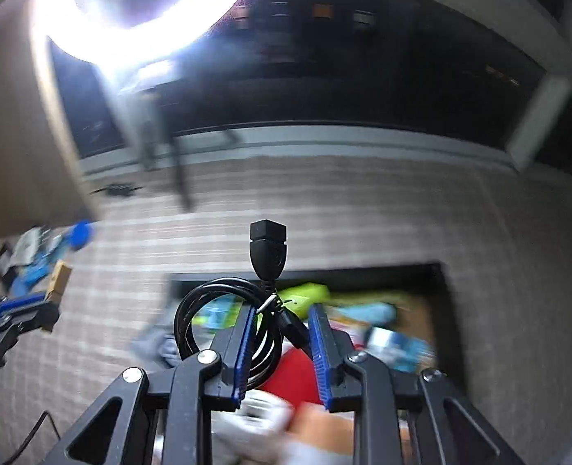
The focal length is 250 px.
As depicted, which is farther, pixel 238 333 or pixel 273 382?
pixel 273 382

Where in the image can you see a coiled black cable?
(216,319)

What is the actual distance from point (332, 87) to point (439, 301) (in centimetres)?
35.7

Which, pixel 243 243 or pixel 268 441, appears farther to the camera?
pixel 243 243

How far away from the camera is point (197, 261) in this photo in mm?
295

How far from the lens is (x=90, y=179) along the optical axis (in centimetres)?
37.8

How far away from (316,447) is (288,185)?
32.1 cm

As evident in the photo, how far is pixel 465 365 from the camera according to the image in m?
0.18

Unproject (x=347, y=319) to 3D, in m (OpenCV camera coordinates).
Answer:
(0.061, 0.086, 0.236)

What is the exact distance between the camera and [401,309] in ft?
0.85

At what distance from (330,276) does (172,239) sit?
0.681 ft

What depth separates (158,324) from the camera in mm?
197

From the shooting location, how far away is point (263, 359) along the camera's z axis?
124 mm

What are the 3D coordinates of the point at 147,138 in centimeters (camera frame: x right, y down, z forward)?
(-23.3, -16.3, 36.2)

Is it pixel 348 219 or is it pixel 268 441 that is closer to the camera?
pixel 268 441

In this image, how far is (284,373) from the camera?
18.9 centimetres

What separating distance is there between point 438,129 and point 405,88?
0.438 ft

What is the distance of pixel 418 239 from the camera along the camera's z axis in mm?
316
